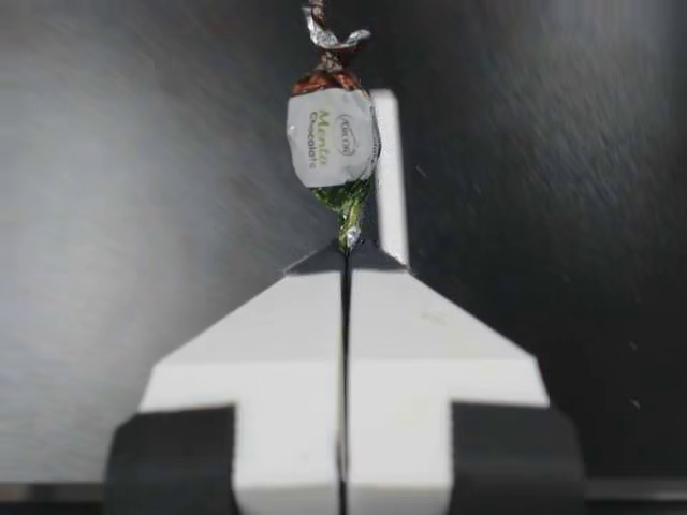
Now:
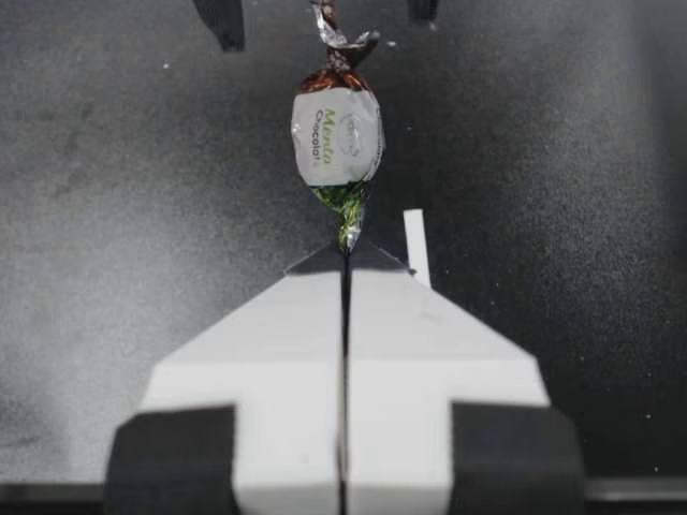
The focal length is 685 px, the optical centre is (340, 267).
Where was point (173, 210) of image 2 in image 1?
[102, 83]
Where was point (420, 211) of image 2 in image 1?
[393, 99]
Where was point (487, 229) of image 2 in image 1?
[470, 123]
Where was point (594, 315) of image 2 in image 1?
[582, 229]
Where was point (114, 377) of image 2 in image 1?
[35, 278]
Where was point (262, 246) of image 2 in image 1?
[208, 131]
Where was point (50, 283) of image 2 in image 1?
out of view
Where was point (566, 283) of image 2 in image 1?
[554, 191]
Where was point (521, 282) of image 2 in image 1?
[503, 188]
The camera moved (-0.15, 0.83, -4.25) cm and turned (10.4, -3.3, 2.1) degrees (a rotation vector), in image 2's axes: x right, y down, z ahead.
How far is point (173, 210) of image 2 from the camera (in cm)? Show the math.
Same point in image 1: (102, 83)
Lens distortion: small
Corrected for the turn = (102, 83) rotated by (-10.4, 3.3, -2.1) degrees = (148, 221)
Disparity in x = 148 − 173 = -25 px
Pixels from centre = 148 − 340 = -192 px
Depth = (focal length × move right − pixels from centre × move ahead) / disparity = (685 × (-0.15) − (-192) × (-4.25)) / (-25) = (-102.75 − 816) / (-25) = -918.75 / (-25) = 36.8 cm
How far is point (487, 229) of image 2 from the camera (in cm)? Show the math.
Same point in image 1: (470, 123)
Lens distortion: small
Corrected for the turn = (470, 123) rotated by (-10.4, 3.3, -2.1) degrees = (505, 243)
Disparity in x = 505 − 487 = 18 px
Pixels from centre = 505 − 340 = 165 px
Depth = (focal length × move right − pixels from centre × move ahead) / disparity = (685 × (-0.15) − 165 × (-4.25)) / 18 = (-102.75 − (-701.25)) / 18 = 598.5 / 18 = 33.2 cm
